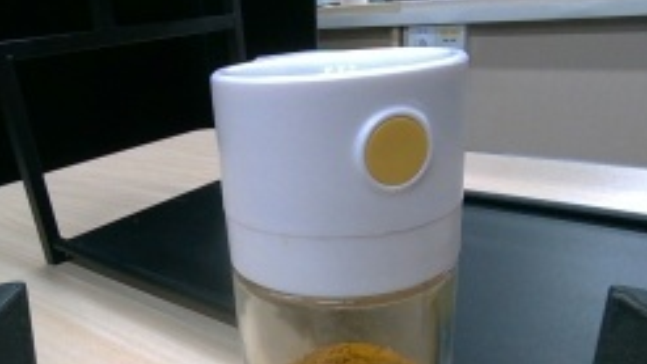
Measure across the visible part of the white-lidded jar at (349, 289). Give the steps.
Actual size: about 6.1 cm
Opposite edges: (237, 289), (454, 289)
Size in the image = 454 - 237 = 217 px
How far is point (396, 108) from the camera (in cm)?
12.6
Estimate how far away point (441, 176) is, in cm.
13.8
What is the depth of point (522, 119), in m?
1.597
